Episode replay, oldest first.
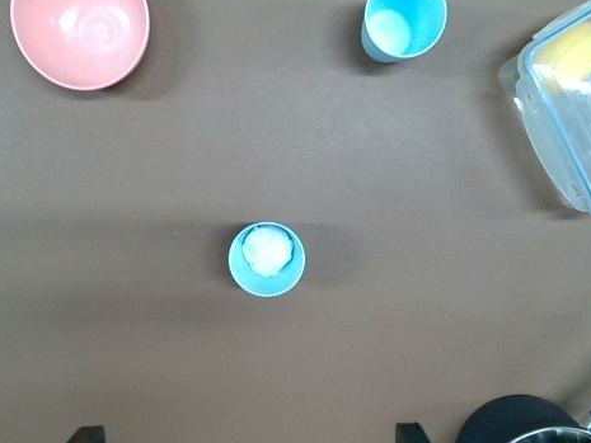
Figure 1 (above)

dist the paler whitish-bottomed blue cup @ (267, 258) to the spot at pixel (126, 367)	0.22 m.
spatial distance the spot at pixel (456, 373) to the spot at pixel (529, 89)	0.34 m.
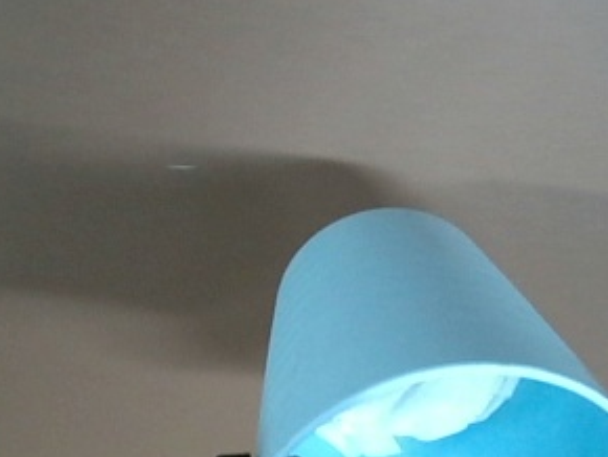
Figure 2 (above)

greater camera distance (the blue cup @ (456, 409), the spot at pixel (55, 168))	The spot at pixel (55, 168).
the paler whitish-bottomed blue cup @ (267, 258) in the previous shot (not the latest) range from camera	0.56 m.
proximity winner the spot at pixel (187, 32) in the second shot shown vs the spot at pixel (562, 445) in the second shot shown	The spot at pixel (562, 445) in the second shot shown.
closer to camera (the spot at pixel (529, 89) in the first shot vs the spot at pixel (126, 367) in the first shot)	The spot at pixel (529, 89) in the first shot.
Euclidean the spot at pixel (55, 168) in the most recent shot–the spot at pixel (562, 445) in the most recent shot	0.16 m.
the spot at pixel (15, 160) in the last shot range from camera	0.23 m.
